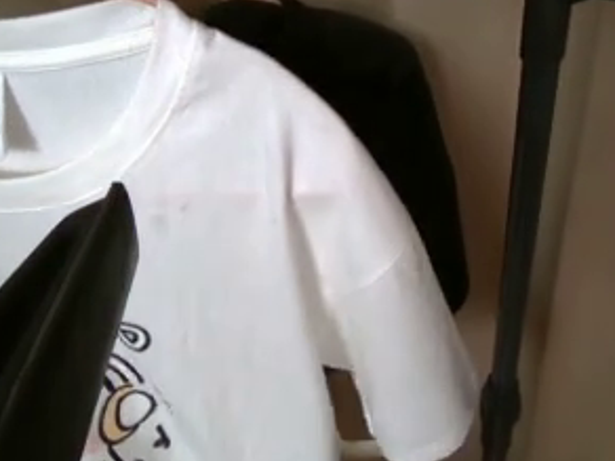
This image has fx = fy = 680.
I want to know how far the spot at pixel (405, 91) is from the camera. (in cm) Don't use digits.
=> seventy centimetres
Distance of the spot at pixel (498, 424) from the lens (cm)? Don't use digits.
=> sixty-four centimetres
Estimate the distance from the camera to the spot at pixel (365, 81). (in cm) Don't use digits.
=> sixty-eight centimetres
